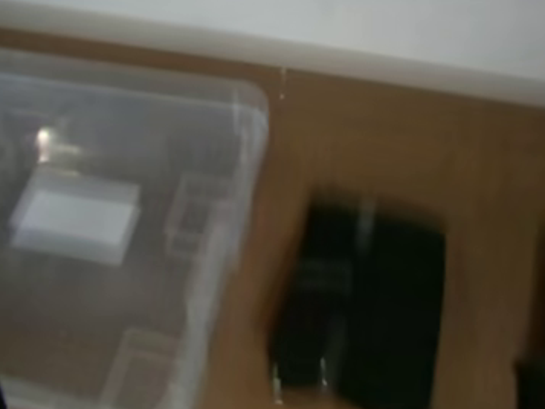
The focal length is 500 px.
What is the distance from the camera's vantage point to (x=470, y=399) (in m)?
0.419

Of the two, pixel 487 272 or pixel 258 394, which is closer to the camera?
pixel 258 394

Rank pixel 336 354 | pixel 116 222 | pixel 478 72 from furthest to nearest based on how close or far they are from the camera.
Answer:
pixel 478 72 > pixel 116 222 > pixel 336 354

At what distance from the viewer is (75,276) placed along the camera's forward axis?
473 millimetres

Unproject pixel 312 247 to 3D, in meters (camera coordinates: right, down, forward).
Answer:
(0.035, 0.040, 0.454)

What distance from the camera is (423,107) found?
604mm

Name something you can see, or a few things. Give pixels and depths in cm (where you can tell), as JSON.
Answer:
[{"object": "container", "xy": [229, 215]}, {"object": "folded black garment", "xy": [364, 307], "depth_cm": 40.8}]

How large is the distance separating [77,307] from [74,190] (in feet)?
0.460

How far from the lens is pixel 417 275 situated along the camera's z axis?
431mm

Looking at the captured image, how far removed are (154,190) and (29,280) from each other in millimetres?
156

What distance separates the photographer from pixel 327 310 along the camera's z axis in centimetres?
40.7

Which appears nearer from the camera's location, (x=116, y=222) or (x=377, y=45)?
(x=116, y=222)

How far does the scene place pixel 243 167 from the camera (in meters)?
0.390

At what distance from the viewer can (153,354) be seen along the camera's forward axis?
433 millimetres

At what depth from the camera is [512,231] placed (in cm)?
50.9

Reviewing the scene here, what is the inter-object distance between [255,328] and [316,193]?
16.3cm

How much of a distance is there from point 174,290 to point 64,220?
14.7cm

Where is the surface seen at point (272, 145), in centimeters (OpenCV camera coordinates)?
(-0.1, -6.7, 57.3)
